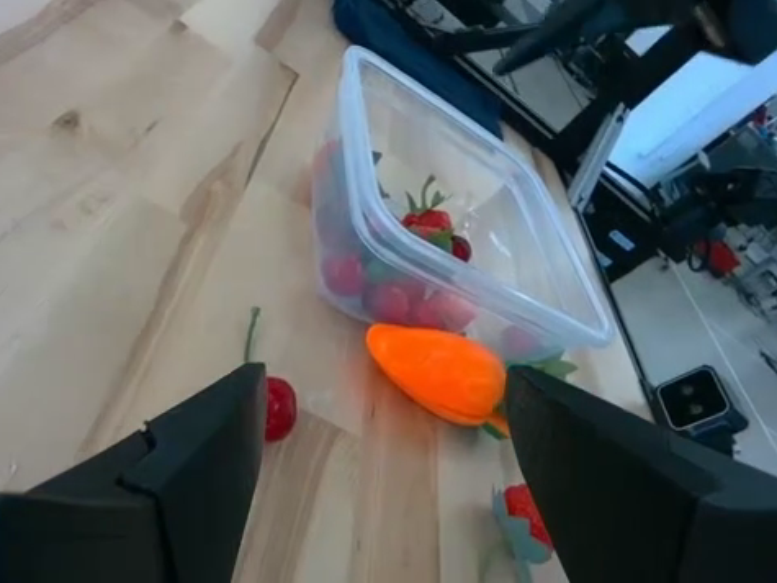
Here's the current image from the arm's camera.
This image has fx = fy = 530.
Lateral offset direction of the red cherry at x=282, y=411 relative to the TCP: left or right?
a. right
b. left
b.
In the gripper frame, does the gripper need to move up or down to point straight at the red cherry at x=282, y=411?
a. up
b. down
b.
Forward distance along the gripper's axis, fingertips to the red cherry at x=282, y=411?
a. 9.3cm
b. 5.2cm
b.
